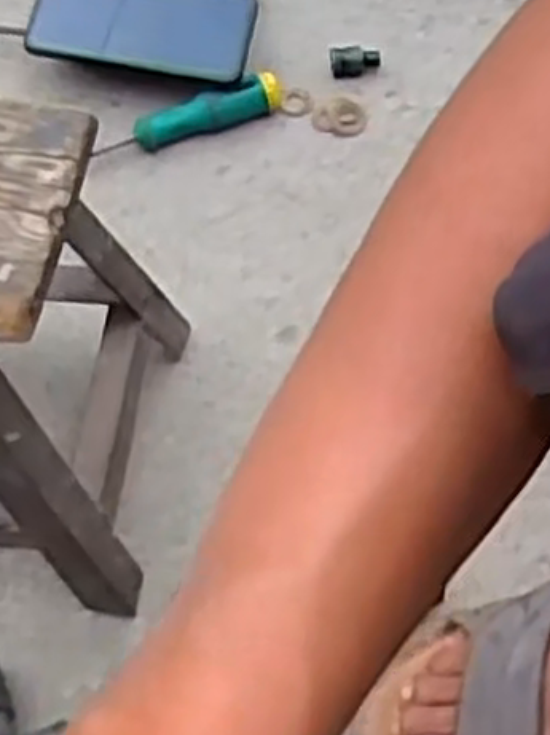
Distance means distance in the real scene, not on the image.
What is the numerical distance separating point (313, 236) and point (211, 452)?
0.162 m

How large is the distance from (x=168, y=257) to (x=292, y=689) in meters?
0.538

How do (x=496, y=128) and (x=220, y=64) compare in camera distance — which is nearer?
(x=496, y=128)

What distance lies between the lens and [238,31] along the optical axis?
0.761 metres

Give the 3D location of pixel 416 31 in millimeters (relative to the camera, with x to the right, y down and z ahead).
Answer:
(104, -247, 822)

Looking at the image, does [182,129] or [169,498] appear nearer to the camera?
[169,498]

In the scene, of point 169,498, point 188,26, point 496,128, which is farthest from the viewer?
point 188,26

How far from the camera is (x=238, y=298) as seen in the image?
74.5 centimetres

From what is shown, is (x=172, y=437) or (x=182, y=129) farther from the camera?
(x=182, y=129)

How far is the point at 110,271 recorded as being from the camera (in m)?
0.622

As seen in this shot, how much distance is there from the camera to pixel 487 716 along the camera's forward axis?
23.07 inches

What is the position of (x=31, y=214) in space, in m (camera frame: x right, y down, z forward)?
(-0.100, -0.063, 0.477)

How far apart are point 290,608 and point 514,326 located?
0.075 meters

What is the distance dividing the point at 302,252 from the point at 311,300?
0.120ft

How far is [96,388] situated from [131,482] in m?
0.068

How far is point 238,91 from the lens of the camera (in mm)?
773

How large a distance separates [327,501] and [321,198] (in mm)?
532

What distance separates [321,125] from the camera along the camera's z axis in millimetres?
797

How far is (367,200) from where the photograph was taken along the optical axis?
2.547 feet

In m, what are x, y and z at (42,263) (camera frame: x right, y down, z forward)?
(-0.093, -0.042, 0.469)

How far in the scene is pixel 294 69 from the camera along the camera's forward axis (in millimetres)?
804

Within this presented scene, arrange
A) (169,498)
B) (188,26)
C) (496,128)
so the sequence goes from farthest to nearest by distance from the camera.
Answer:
1. (188,26)
2. (169,498)
3. (496,128)

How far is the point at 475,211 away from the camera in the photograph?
27.6 cm
